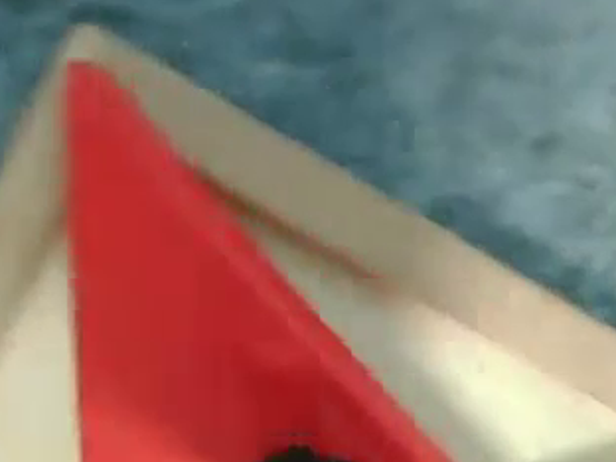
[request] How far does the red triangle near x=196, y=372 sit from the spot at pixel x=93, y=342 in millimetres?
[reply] approx 16 mm
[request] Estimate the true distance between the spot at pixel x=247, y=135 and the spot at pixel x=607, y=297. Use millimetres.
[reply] I get 58 mm.
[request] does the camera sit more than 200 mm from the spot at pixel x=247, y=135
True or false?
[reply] false
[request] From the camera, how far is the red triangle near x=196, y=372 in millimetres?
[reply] Close to 124 mm.
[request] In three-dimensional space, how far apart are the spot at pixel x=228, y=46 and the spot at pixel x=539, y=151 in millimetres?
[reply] ~47 mm
